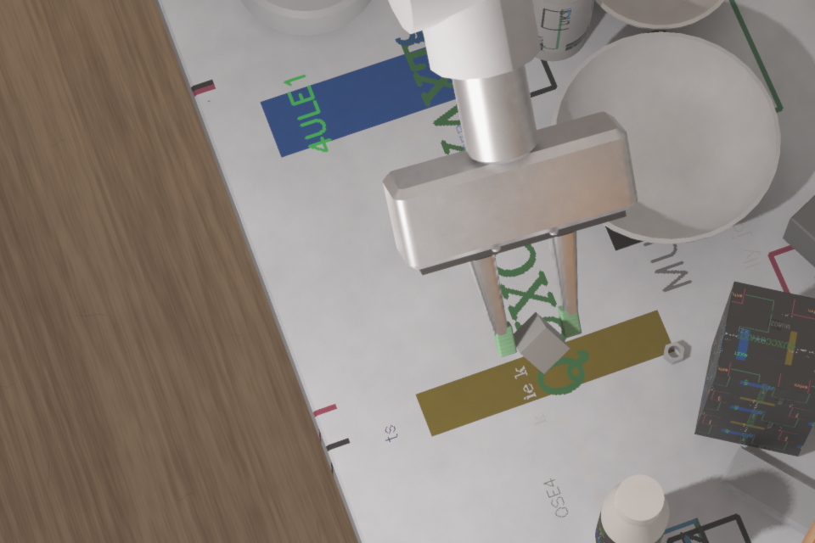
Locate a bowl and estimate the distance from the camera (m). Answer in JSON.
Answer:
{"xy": [681, 131], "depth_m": 1.966}

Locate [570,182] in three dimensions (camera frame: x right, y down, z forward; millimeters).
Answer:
(90, -49, 1557)

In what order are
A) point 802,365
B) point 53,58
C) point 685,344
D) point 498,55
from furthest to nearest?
point 53,58, point 685,344, point 802,365, point 498,55

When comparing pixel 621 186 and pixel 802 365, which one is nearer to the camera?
pixel 621 186

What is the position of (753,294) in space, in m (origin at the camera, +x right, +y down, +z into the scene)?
(0.220, 0.015, 1.792)

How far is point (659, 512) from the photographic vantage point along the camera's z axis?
1.76m

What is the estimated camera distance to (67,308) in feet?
8.52

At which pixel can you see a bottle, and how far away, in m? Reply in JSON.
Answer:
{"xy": [633, 512], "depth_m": 1.762}

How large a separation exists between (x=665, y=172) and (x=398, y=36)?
0.21 m

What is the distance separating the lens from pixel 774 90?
1982mm

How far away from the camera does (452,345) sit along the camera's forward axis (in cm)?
191.3

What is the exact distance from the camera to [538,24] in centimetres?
193.9

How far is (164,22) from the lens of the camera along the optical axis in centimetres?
201.6

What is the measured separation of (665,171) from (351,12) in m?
0.25

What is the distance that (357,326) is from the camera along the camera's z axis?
191.7cm

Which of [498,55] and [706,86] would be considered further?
[706,86]

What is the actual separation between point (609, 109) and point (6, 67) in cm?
88.8

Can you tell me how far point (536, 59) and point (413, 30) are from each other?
0.51 metres

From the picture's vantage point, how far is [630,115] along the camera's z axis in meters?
1.97
